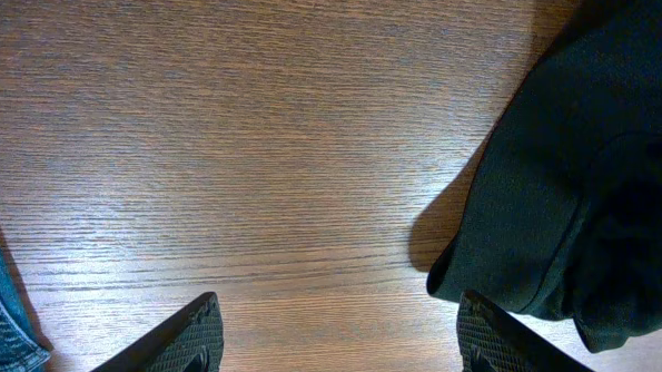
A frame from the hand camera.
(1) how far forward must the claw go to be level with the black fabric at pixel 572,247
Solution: Estimated 10 cm.
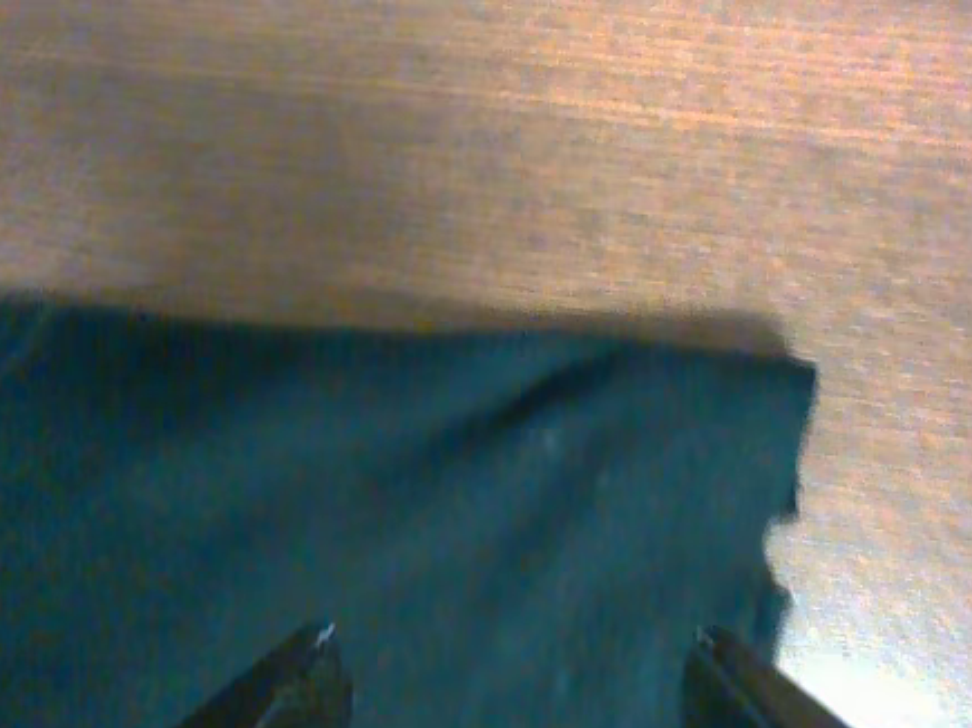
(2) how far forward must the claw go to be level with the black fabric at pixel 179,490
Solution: Estimated 9 cm.
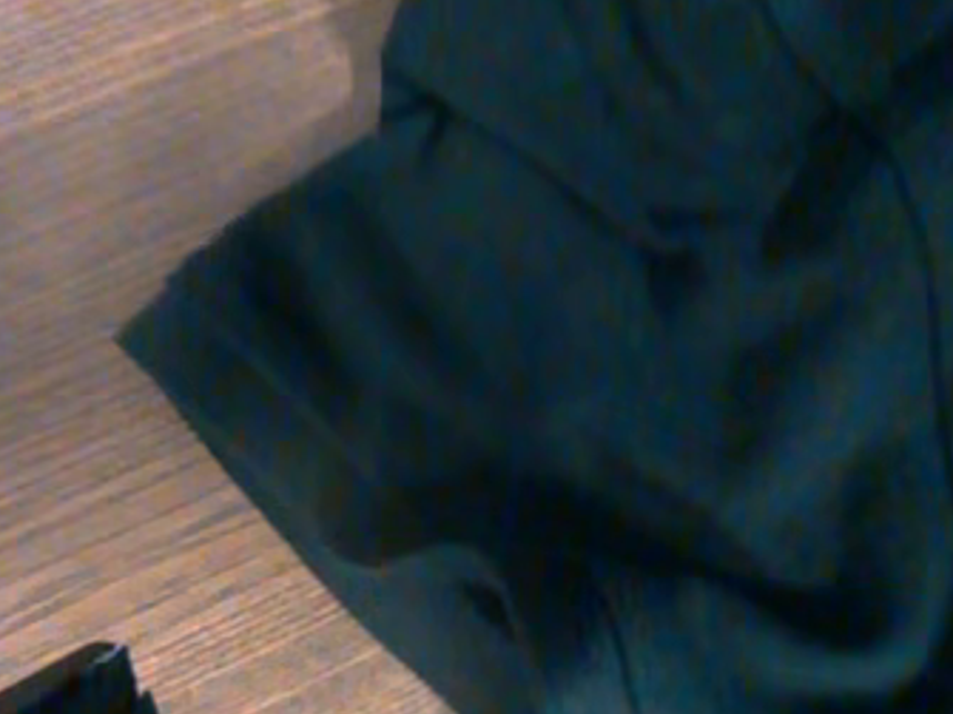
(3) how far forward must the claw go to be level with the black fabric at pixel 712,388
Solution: Estimated 10 cm.
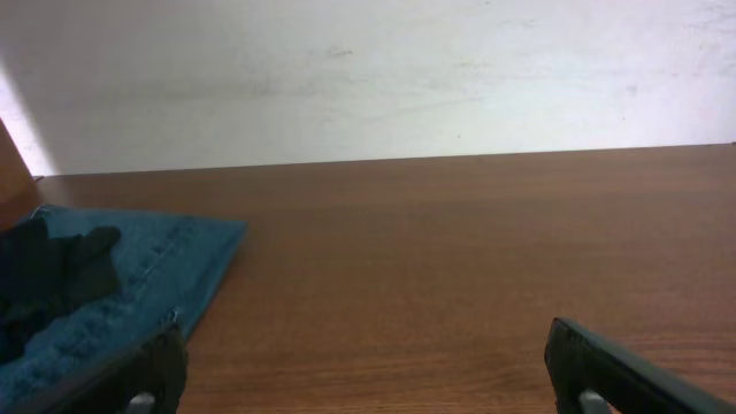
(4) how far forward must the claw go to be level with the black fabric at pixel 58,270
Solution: Estimated 18 cm.
